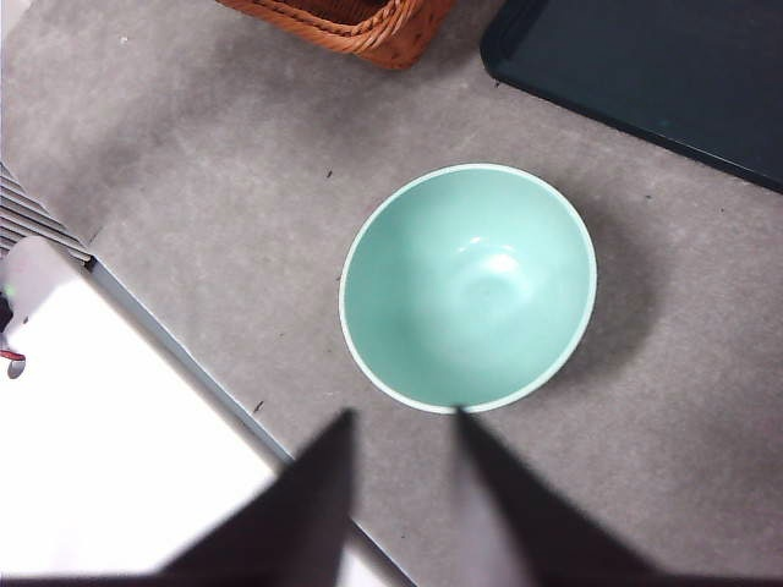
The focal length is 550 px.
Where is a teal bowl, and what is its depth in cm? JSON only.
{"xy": [469, 280], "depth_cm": 30.1}
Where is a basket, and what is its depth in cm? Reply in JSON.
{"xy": [389, 33], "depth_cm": 31.1}
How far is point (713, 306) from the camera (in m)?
0.258
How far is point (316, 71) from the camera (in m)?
0.406
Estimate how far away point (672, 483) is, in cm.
24.2
